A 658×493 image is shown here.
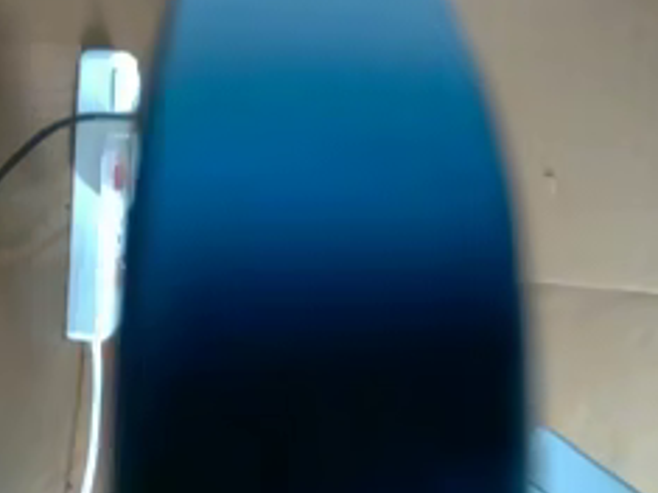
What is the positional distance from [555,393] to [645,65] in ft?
1.161

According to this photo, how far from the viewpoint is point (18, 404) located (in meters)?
0.577

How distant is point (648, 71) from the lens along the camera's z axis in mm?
942

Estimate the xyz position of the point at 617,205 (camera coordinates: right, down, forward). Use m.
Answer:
(0.295, -0.044, 0.963)

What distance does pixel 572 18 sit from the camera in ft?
3.121

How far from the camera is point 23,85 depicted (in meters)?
0.536

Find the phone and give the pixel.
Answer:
[326,205]

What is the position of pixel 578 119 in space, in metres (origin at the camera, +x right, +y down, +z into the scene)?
(0.257, -0.135, 0.959)

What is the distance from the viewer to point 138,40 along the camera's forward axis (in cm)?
72.3

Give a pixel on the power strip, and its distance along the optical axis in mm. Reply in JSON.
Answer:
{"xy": [102, 189], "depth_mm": 609}

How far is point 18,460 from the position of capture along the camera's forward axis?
586mm

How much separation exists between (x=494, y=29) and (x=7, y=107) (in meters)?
0.596

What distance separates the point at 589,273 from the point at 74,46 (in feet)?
1.974

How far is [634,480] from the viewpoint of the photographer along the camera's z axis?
3.270 feet

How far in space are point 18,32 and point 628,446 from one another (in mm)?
759

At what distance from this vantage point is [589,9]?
948 mm
